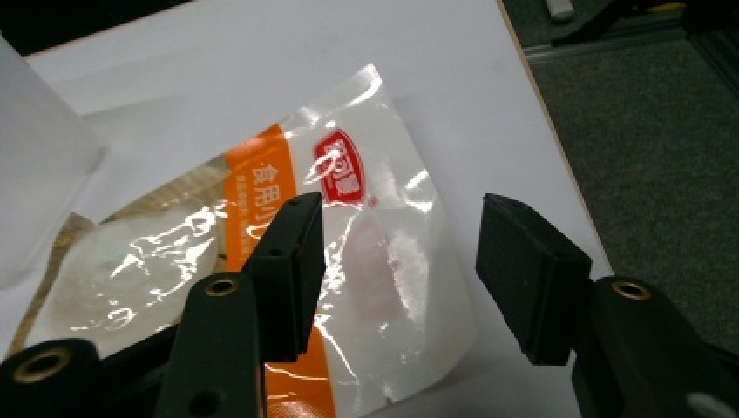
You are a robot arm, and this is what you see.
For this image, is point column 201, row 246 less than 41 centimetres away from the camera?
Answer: Yes
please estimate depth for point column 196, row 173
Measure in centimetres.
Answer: About 21 centimetres
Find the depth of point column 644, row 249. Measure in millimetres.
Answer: About 817 millimetres
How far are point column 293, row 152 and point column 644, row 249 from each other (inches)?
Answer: About 35 inches
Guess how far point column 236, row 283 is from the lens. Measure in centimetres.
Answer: About 7 centimetres
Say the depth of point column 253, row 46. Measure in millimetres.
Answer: About 326 millimetres
